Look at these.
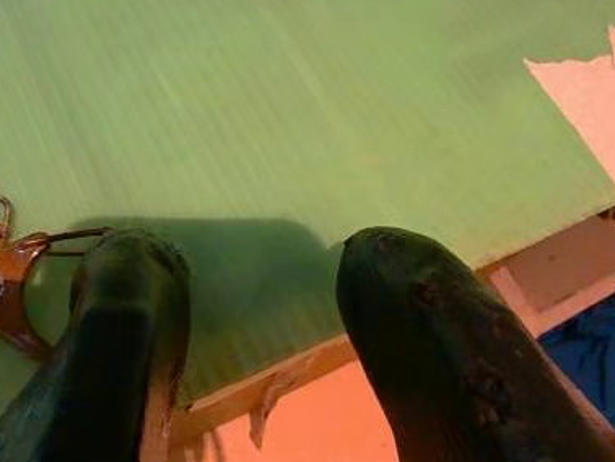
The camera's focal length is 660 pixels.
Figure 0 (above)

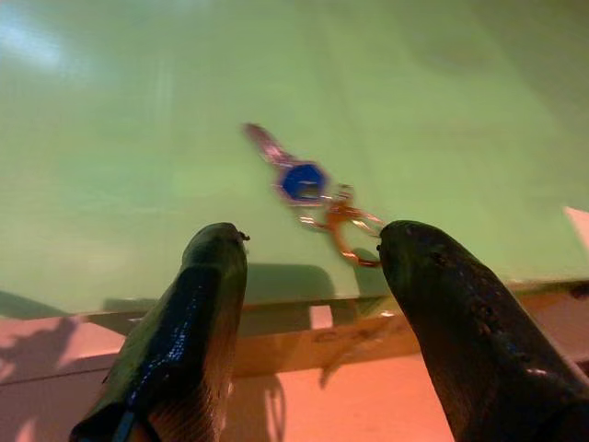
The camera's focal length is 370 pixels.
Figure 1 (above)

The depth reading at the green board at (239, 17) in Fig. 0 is fourteen centimetres.
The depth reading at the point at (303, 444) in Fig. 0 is seventy centimetres.
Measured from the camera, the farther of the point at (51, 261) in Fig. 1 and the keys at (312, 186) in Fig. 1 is the keys at (312, 186) in Fig. 1.
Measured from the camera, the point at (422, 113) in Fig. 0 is fourteen centimetres away.
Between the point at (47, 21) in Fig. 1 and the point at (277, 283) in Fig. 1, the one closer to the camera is the point at (277, 283) in Fig. 1.
